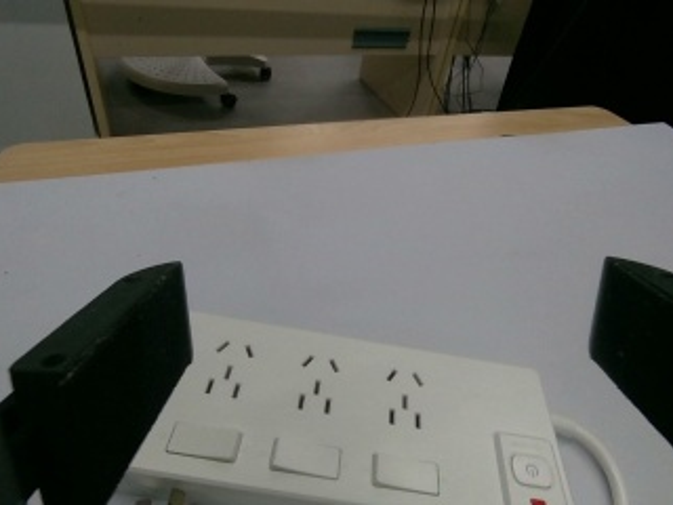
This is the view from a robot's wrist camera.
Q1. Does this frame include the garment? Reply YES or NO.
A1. NO.

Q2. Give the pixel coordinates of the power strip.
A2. (339, 411)

